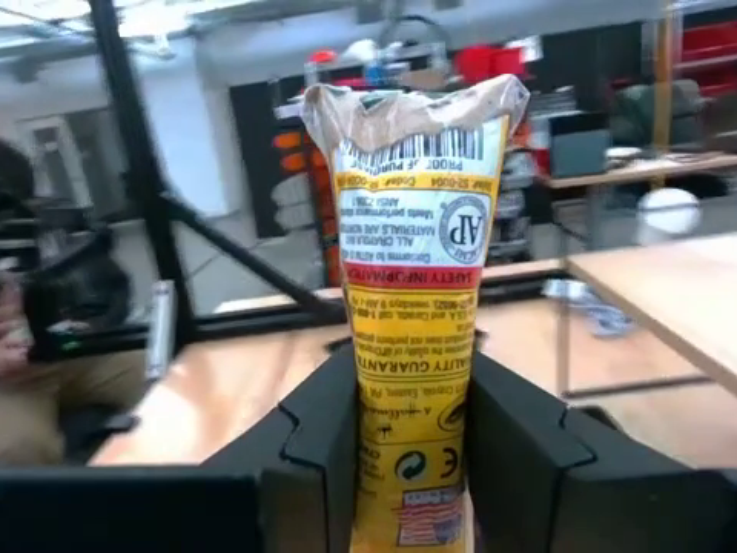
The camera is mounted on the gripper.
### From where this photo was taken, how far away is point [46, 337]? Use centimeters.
Maybe 78.4 cm.

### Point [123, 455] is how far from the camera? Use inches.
Estimated at 20.0 in.

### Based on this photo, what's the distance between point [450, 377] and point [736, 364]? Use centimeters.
Around 24.2 cm.

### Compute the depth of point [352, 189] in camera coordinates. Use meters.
Roughly 0.082 m.

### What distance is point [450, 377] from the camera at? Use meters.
0.084 m from the camera.

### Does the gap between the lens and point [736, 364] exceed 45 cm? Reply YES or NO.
NO

